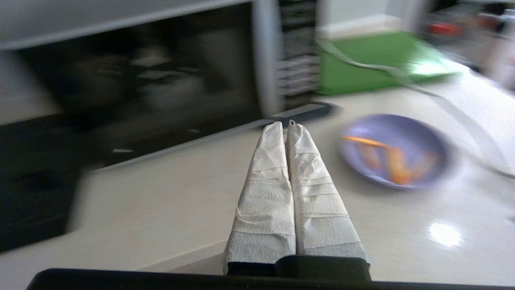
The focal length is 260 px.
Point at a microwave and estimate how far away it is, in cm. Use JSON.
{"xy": [159, 73], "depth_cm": 43.7}
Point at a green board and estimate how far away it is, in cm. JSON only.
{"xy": [394, 49], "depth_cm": 68.1}
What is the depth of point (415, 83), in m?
0.61
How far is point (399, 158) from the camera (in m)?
0.47
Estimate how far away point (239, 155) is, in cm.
52.7
